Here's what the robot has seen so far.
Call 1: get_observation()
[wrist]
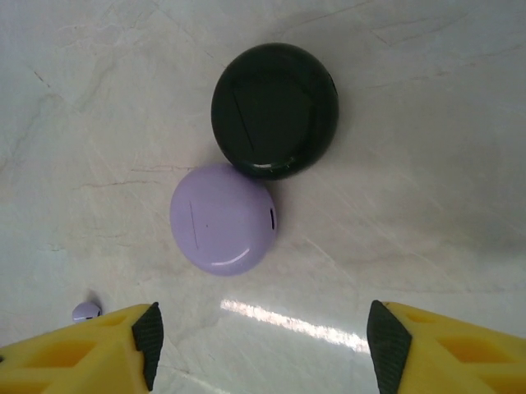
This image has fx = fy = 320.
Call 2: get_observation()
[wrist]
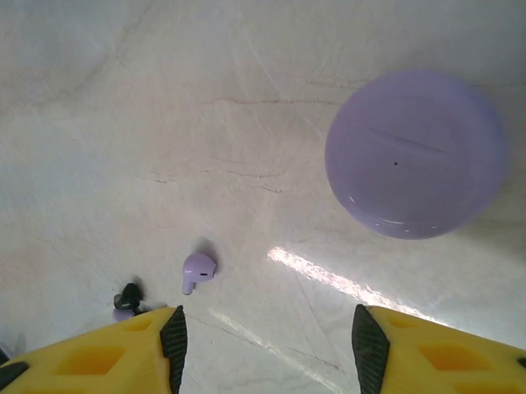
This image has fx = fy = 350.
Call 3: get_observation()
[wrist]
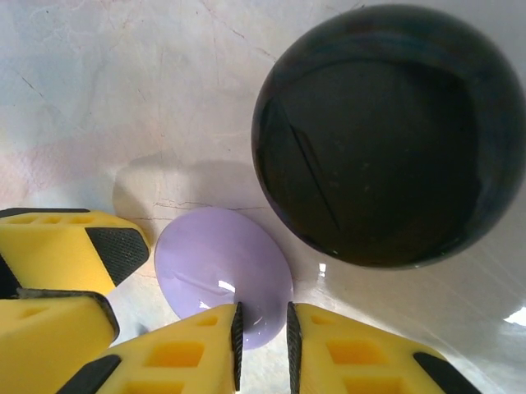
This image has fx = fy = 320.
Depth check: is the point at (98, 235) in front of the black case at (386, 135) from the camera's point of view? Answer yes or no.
no
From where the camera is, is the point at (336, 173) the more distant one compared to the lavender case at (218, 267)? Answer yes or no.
no
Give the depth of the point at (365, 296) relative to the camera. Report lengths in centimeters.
about 9.1 cm
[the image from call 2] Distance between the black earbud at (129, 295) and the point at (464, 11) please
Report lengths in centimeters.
about 22.3 cm
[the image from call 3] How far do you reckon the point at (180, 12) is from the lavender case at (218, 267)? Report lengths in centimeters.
about 7.3 cm
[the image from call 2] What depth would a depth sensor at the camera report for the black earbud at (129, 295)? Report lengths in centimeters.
about 22.2 cm
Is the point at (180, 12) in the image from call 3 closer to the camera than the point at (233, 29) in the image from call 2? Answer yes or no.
yes
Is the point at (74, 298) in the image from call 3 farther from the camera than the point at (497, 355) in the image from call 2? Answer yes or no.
yes
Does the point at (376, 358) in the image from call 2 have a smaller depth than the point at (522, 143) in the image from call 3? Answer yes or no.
no
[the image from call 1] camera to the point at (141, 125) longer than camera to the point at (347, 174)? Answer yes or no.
yes
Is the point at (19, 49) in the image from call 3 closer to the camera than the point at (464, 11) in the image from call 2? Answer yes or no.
no
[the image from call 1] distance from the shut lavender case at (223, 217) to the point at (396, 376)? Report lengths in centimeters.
about 7.9 cm
